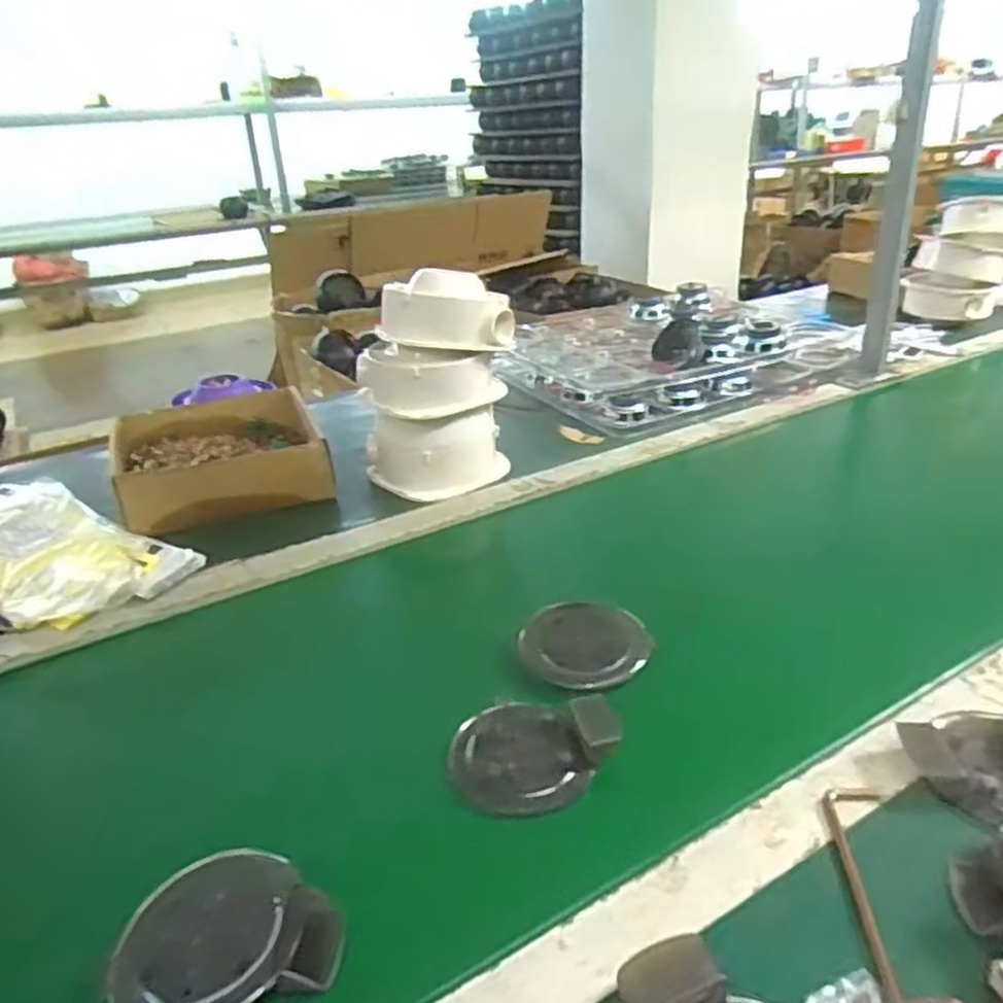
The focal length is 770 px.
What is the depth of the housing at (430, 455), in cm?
82.6
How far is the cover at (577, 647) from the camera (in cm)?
55.4
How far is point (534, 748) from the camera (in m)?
0.459
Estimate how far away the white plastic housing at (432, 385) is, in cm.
79.1
